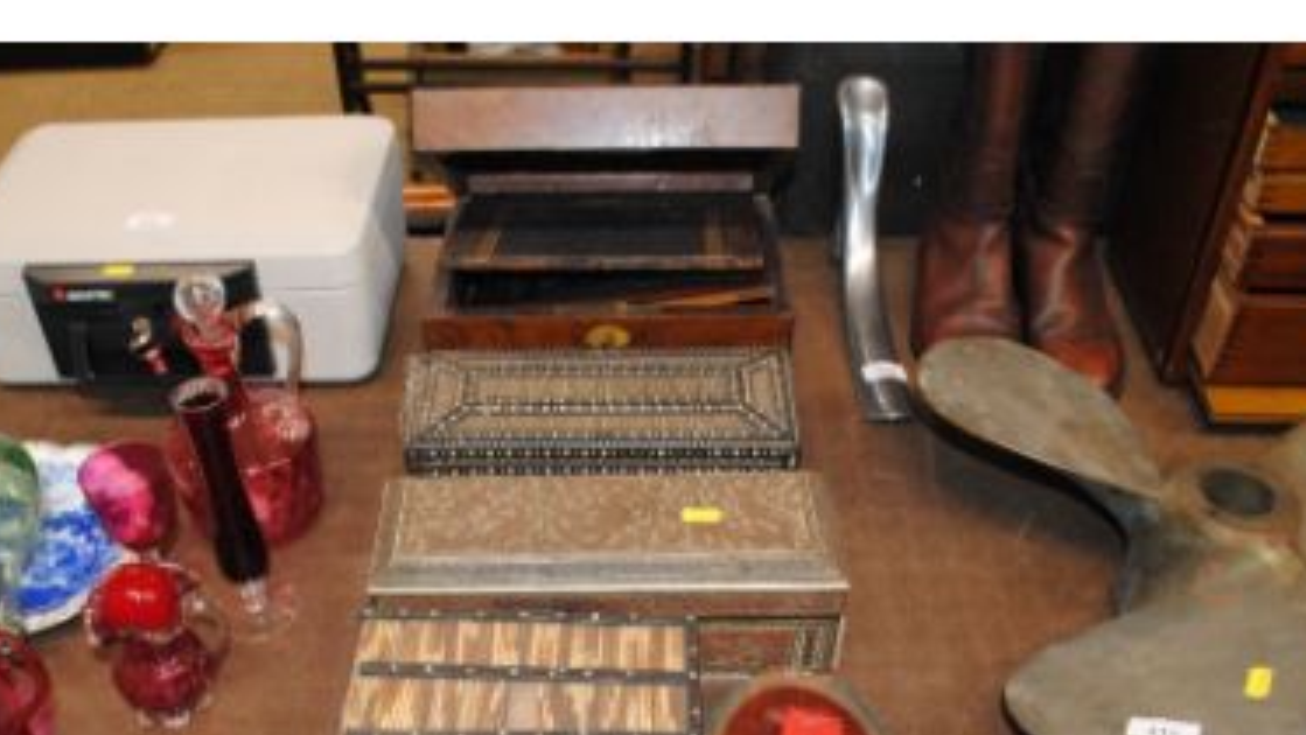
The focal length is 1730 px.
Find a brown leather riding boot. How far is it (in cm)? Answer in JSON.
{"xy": [1076, 218], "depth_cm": 144.0}
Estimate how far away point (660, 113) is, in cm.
141.3
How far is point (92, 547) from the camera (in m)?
1.303
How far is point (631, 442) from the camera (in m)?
1.286
